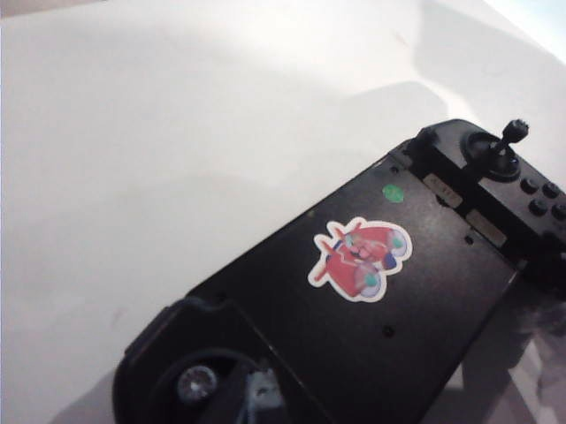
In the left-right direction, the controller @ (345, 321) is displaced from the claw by 1.1 inches to the right.
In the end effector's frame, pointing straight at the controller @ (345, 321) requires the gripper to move down.
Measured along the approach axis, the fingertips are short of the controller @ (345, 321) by 1.6 inches.
